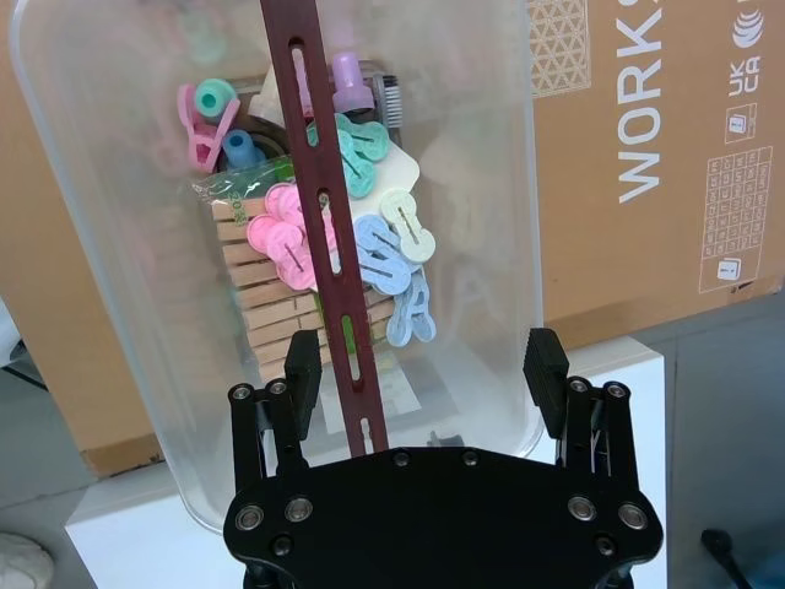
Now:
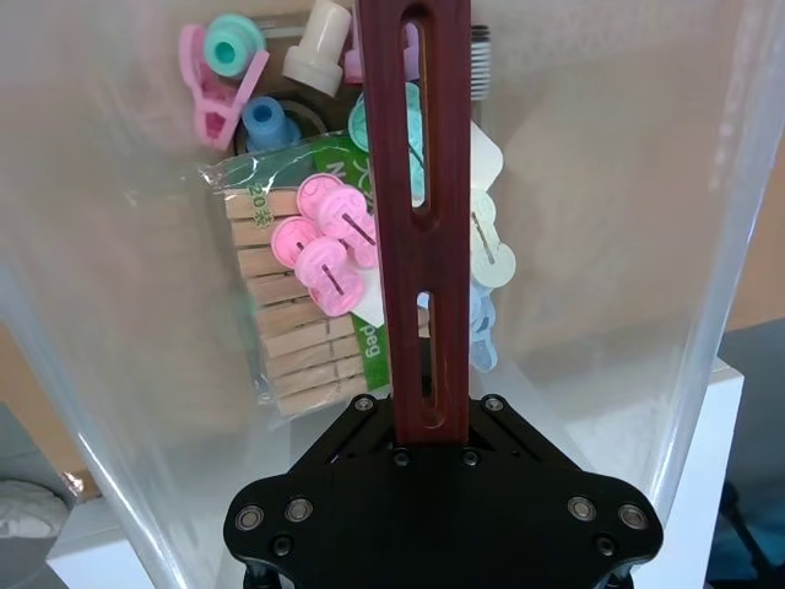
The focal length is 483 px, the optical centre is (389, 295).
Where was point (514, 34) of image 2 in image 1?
[417, 79]
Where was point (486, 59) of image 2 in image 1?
[397, 97]
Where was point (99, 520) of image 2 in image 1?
[95, 492]
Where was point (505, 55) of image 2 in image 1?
[412, 94]
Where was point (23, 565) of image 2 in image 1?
out of view
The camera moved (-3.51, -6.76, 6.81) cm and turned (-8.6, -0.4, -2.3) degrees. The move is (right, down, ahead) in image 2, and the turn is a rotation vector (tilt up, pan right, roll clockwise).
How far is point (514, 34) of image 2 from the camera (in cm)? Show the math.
In image 1: (417, 79)
Lens distortion: small
Without the rotation = (417, 79) rotated by (8.6, 0.4, 2.3) degrees = (434, -14)
Shift in x = 434 - 514 = -80 px
Pixels from centre = 434 - 389 = 45 px
Depth = (focal length * move right - pixels from centre * move ahead) / shift = (483 * (-3.51) - 45 * 6.81) / (-80) = (-1695.33 - 306.45) / (-80) = -2001.78 / (-80) = 25.0 cm
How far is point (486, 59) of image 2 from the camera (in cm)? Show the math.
In image 1: (397, 97)
Lens distortion: small
Without the rotation = (397, 97) rotated by (8.6, 0.4, 2.3) degrees = (411, 7)
Shift in x = 411 - 486 = -75 px
Pixels from centre = 411 - 389 = 22 px
Depth = (focal length * move right - pixels from centre * move ahead) / shift = (483 * (-3.51) - 22 * 6.81) / (-75) = (-1695.33 - 149.82) / (-75) = -1845.15 / (-75) = 24.6 cm
